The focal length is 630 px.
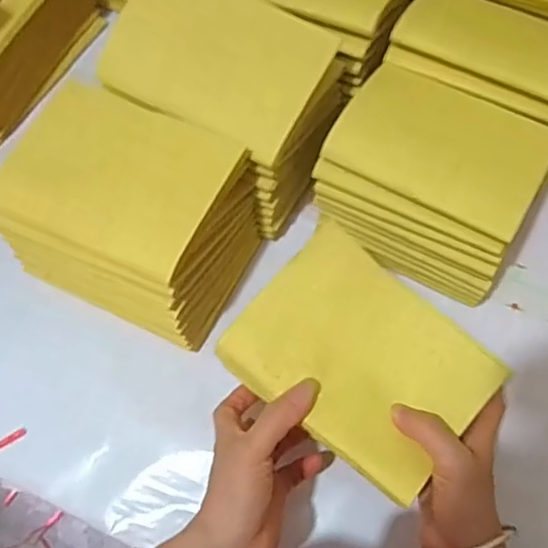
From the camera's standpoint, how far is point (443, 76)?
0.506 m

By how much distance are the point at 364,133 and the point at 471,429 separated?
0.229 m

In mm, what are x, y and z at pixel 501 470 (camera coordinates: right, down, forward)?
(182, 156, 477)

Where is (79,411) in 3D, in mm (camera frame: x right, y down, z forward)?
(-224, 165, 775)

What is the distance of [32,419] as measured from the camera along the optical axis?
2.437ft

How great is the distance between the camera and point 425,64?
1.665ft

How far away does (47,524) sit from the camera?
136.4cm

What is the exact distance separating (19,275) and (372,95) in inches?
16.67

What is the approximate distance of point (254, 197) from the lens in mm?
504

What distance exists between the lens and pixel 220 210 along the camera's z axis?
455 millimetres

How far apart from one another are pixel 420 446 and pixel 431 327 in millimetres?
77

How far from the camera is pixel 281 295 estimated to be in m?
0.411

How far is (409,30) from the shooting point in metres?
0.510

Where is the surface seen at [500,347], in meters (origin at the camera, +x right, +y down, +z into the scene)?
(0.194, 0.063, 0.516)

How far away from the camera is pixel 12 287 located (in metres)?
0.700

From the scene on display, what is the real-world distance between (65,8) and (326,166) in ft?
1.077
